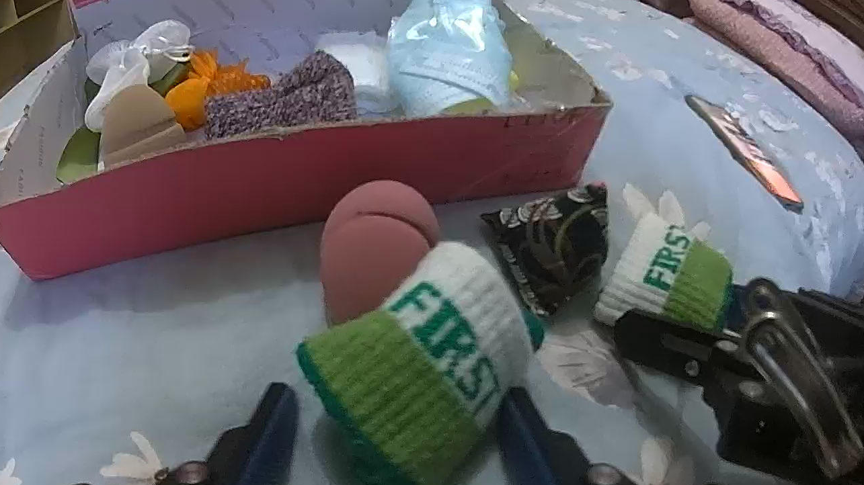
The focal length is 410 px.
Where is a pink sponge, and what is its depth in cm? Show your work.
Location: (379, 232)
Edge pixels: (323, 288), (418, 193)
Span in the image = sqrt((418 - 323)^2 + (288 - 193)^2) = 134 px
Physical span ≈ 4.2 cm
Distance = focal length * physical span / span in the image = 410 * 4.2 / 134 = 12.9 cm
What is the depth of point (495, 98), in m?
0.164
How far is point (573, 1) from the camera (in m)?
0.619
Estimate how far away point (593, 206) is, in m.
0.125
